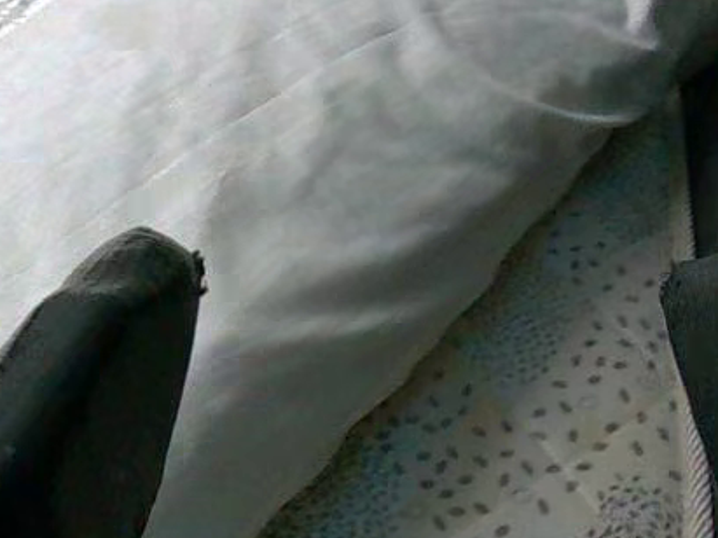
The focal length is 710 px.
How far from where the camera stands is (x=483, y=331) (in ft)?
1.50

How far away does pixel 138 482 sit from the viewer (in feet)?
0.27

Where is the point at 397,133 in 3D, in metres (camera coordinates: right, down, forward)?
(0.019, -0.065, 0.341)

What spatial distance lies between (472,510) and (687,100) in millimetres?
384

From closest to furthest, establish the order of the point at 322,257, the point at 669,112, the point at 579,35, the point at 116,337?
the point at 116,337 < the point at 322,257 < the point at 579,35 < the point at 669,112

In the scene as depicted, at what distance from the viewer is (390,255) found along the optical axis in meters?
0.32

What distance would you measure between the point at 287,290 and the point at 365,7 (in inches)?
6.73

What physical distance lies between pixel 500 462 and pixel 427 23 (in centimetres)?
24.5

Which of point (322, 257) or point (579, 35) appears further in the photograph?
point (579, 35)

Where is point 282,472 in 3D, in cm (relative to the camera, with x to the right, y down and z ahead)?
(-3.1, 8.4, 29.8)

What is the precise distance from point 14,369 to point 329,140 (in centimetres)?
27.1

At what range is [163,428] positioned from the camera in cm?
9.0

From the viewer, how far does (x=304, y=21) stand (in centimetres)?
36.2

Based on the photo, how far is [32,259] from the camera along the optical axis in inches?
11.20

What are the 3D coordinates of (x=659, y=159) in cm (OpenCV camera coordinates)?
(23.9, -8.7, 55.5)

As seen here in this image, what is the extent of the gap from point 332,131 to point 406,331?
9.9 centimetres

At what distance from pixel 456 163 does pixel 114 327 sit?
0.970ft

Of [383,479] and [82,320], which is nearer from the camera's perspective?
[82,320]

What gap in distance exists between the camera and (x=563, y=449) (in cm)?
40.9

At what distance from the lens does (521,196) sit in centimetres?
38.3

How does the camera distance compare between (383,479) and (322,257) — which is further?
(383,479)

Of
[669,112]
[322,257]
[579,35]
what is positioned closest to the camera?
[322,257]

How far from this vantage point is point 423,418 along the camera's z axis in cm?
41.8
